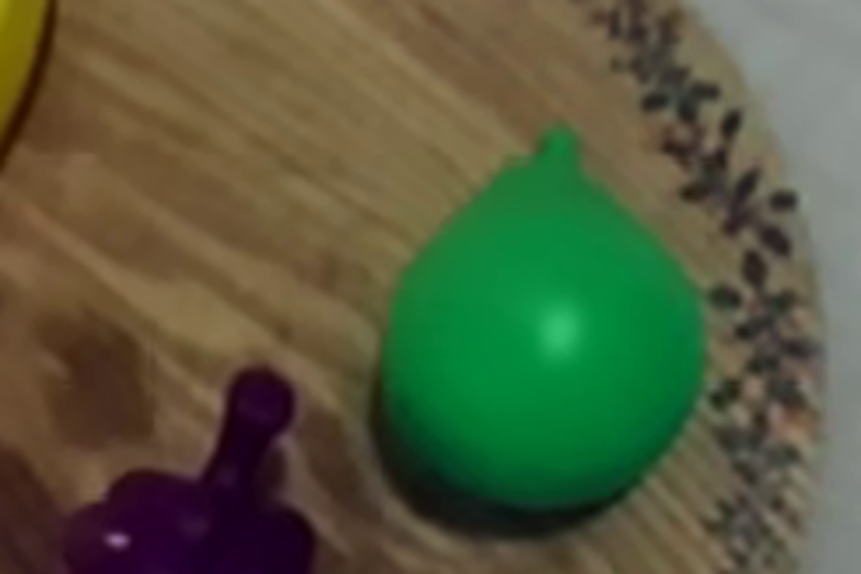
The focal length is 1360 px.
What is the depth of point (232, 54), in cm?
35.7
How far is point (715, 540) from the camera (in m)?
0.313
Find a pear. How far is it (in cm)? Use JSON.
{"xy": [540, 341], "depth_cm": 27.1}
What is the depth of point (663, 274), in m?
0.281
